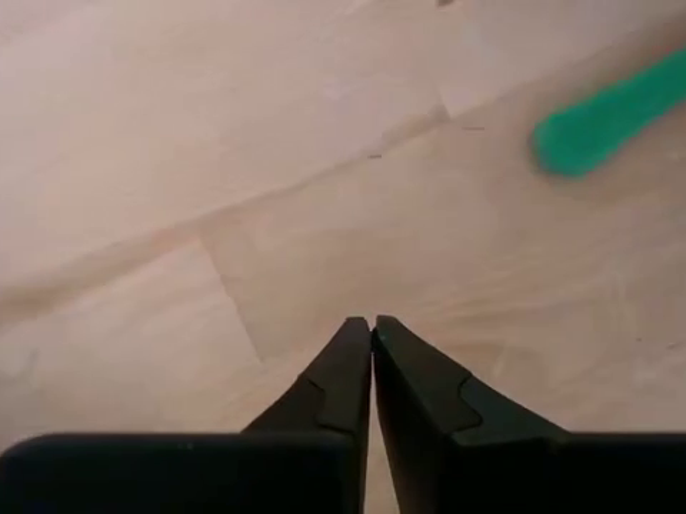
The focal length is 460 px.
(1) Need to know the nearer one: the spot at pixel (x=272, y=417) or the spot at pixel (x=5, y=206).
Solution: The spot at pixel (x=272, y=417).
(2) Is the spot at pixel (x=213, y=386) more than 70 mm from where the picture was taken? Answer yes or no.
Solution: Yes.
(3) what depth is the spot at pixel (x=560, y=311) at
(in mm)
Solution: 147 mm.
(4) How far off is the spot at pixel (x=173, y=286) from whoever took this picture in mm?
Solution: 142 mm.
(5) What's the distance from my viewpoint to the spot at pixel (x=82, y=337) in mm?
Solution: 139 mm.
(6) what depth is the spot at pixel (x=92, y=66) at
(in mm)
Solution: 140 mm.
